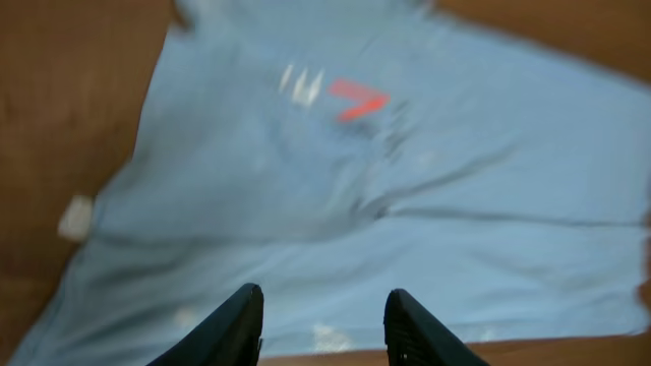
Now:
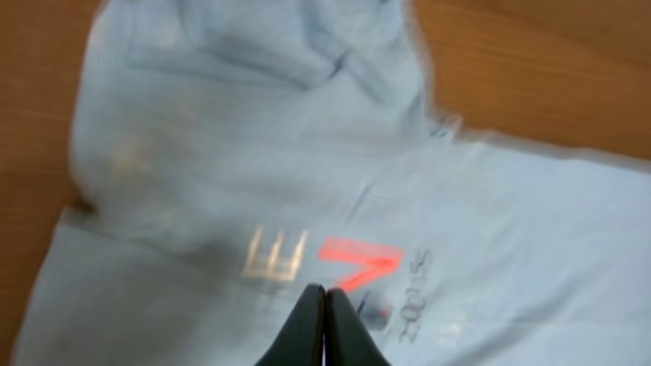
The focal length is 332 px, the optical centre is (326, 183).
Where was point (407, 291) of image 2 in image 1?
[389, 126]
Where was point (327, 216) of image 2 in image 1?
[335, 62]
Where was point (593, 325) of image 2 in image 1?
[529, 180]
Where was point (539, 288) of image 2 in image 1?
[489, 143]
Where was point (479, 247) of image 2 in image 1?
[444, 104]
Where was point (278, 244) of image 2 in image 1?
[303, 77]
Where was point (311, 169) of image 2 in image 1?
[326, 28]
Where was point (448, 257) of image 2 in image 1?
[420, 107]
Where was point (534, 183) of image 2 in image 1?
[487, 63]
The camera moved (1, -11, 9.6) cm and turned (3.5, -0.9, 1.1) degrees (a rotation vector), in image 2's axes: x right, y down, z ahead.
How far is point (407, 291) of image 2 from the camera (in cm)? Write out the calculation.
Match in image 1: (389, 126)
Lens distortion: small
With the camera's turn undone = (389, 126) rotated by (-3.5, 0.9, -1.1) degrees = (393, 145)
Disparity in y = 145 - 291 = -146 px
Pixels from centre = 145 - 183 = -38 px
Depth = (focal length * move down - pixels from centre * move ahead) / disparity = (332 * (-11) - (-38) * 9.6) / (-146) = (-3652 - (-364.8)) / (-146) = -3287.2 / (-146) = 22.5 cm
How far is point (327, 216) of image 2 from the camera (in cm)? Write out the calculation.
Match in image 1: (335, 62)
Lens distortion: small
With the camera's turn undone = (335, 62) rotated by (-3.5, 0.9, -1.1) degrees = (338, 84)
Disparity in y = 84 - 216 = -132 px
Pixels from centre = 84 - 183 = -99 px
Depth = (focal length * move down - pixels from centre * move ahead) / disparity = (332 * (-11) - (-99) * 9.6) / (-132) = (-3652 - (-950.4)) / (-132) = -2701.6 / (-132) = 20.5 cm
